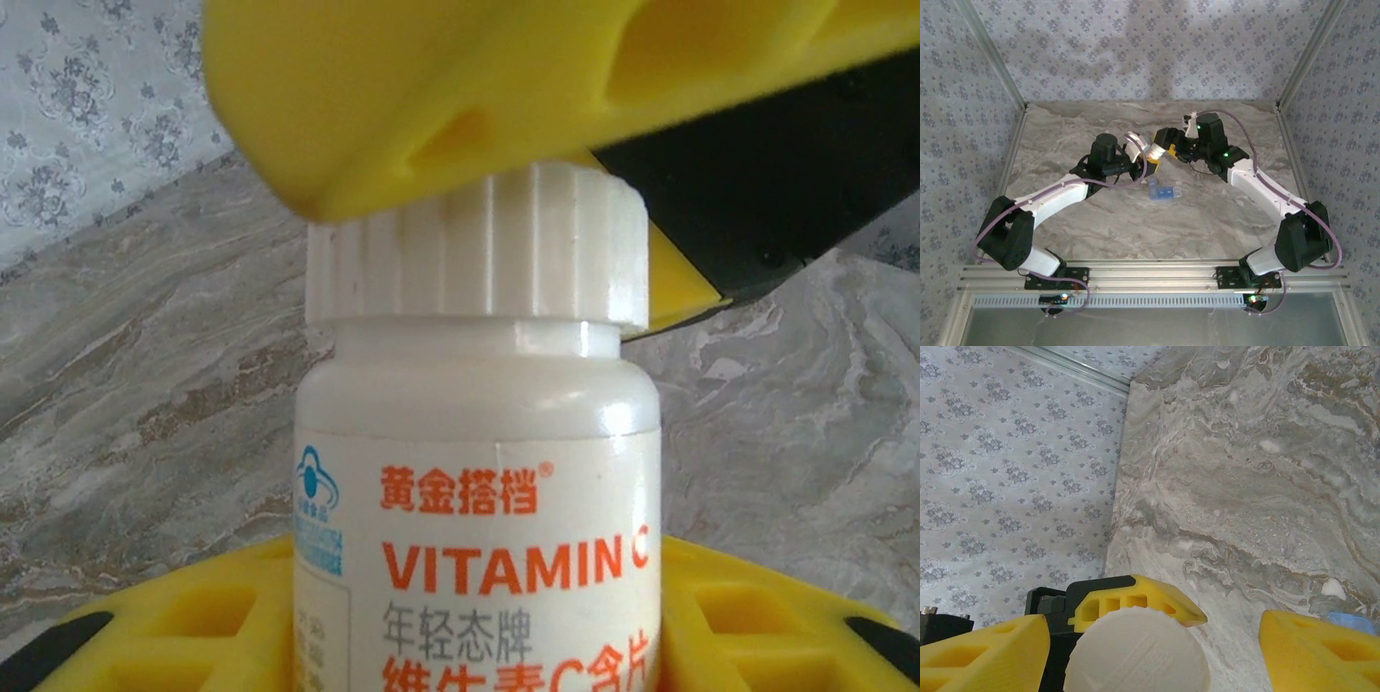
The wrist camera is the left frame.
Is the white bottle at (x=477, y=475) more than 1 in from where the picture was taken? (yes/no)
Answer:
Yes
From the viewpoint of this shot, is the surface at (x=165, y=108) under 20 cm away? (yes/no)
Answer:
No
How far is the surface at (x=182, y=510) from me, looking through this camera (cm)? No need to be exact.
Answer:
31
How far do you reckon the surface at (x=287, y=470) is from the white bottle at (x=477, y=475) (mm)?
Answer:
306
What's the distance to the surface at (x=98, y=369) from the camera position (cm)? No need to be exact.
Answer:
37
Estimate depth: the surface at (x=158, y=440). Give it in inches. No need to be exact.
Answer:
13
